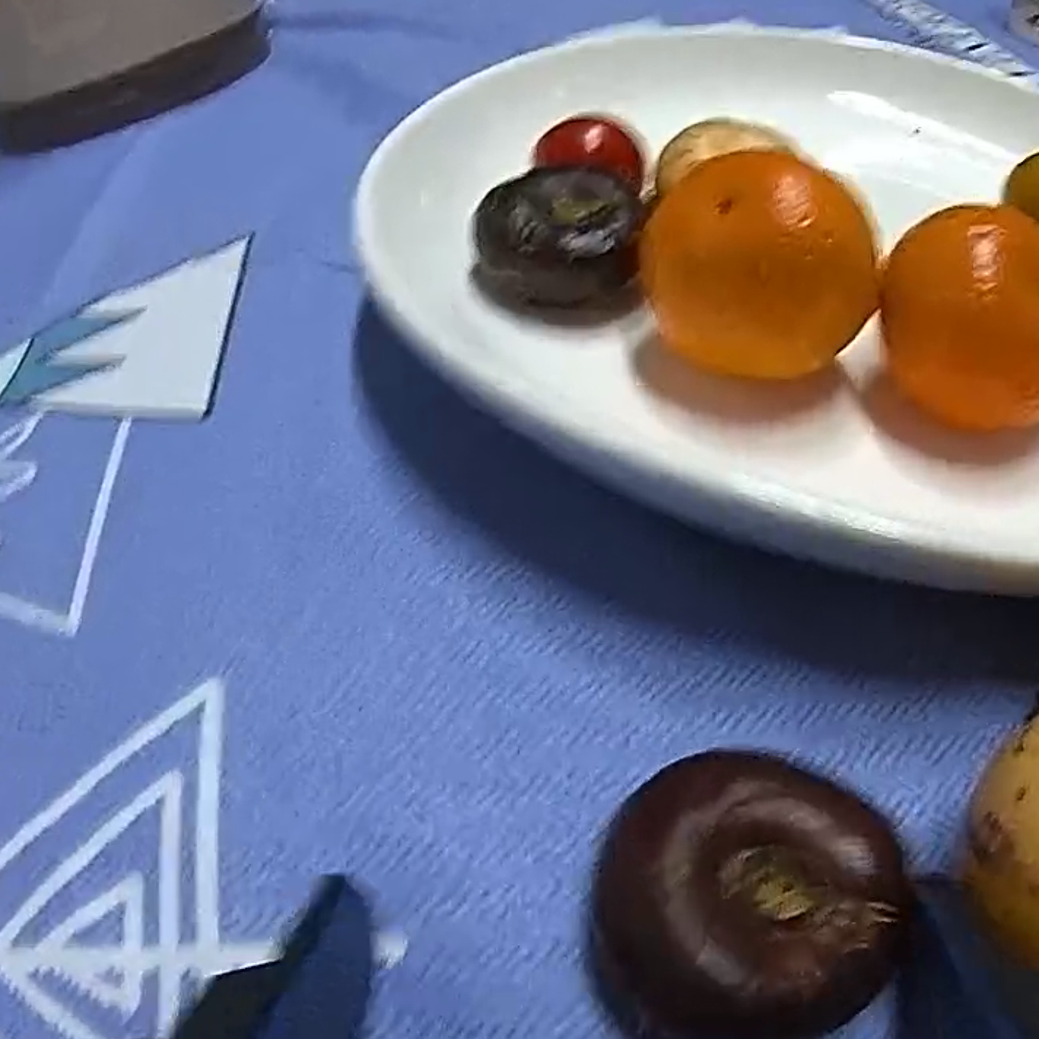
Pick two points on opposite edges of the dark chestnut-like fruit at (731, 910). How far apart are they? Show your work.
Actual span ≈ 4.0 cm
Endpoints: (599, 864), (893, 968)
Span in pixels = √((893 − 599)² + (968 − 864)²) = 312 px
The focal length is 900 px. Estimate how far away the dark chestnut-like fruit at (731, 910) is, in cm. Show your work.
Depth = focal length × actual span / span in pixels = 900 × 4.0 / 312 = 11.5 cm
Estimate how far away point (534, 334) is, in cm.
18.8
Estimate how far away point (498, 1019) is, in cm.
11.5
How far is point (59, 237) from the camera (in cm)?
25.1
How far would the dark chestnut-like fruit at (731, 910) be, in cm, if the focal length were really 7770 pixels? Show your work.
Depth = focal length × actual span / span in pixels = 7770 × 4.0 / 312 = 99.6 cm
